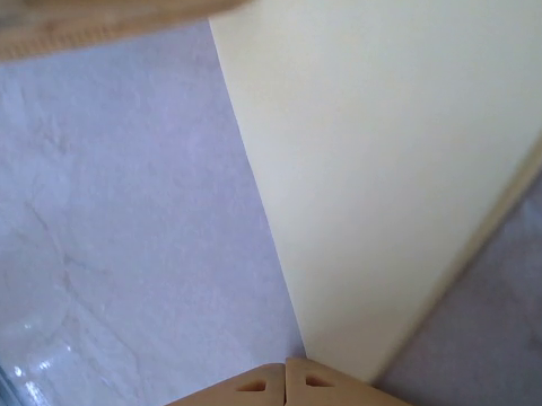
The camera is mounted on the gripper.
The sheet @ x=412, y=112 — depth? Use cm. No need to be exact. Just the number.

6

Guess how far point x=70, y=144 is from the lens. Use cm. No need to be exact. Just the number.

14

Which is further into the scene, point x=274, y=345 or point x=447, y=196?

point x=274, y=345

